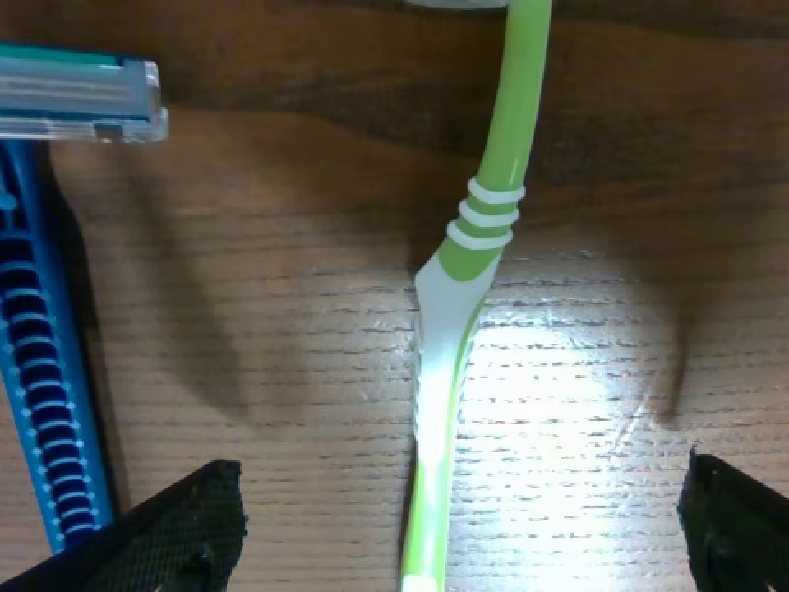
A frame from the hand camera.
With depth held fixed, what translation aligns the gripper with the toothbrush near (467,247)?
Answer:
0.3 centimeters to the right; 4.5 centimeters up
